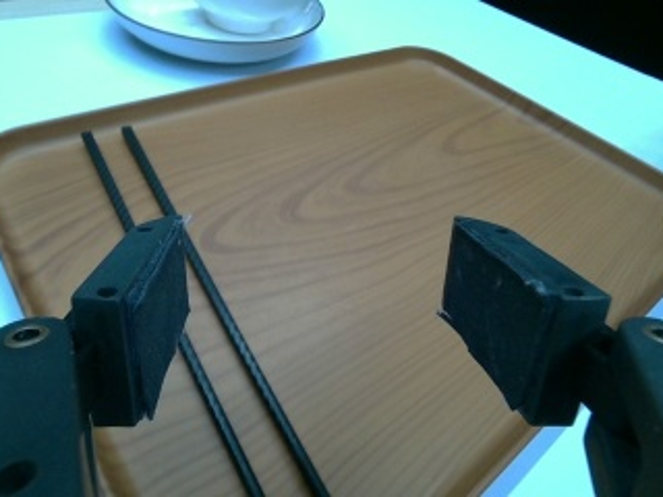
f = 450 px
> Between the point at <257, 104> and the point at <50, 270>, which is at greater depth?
the point at <257, 104>
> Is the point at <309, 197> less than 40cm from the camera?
yes
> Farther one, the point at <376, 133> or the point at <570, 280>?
the point at <376, 133>
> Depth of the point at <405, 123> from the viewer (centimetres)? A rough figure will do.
33cm
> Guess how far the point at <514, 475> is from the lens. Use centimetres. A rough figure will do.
17cm
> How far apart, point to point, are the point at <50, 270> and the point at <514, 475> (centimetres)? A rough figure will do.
20cm
